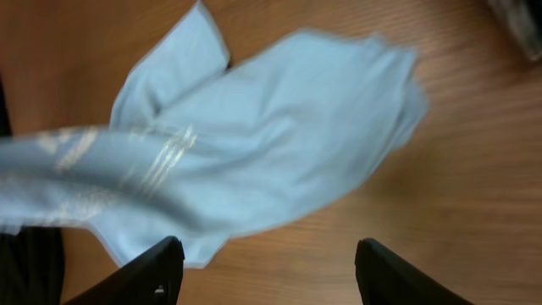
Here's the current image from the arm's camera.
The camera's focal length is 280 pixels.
Q1. The point at 417,162 is less than 300mm from camera, true? Answer yes or no.
A1. Yes

Q2. Which has the lower depth value, the point at 472,247 or the point at 277,235?
A2. point at 472,247

Q3. Relative to the camera, is the point at 147,52 farther off than the point at 339,237? Answer yes or no.
A3. Yes

